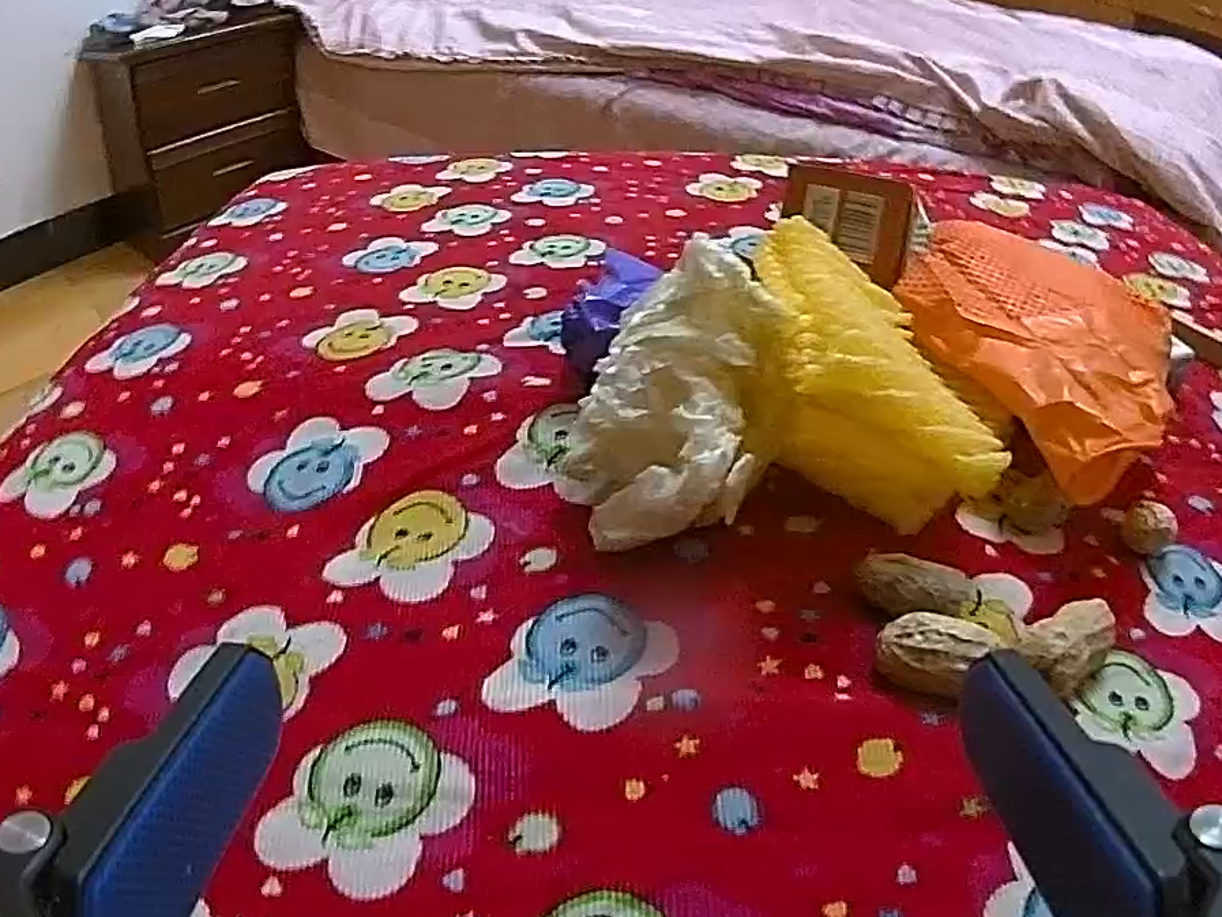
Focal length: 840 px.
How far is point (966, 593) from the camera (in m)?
0.179
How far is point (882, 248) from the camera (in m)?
0.259
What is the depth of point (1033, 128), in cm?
84.6
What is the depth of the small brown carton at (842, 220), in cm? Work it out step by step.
Physical size ≈ 4.5 cm
Opposite edges: (783, 206), (914, 238)
Size in the image = √((914 - 783)² + (238 - 206)²) = 135 px
Depth = focal length × physical size / size in the image = 840 × 4.5 / 135 = 28.0 cm
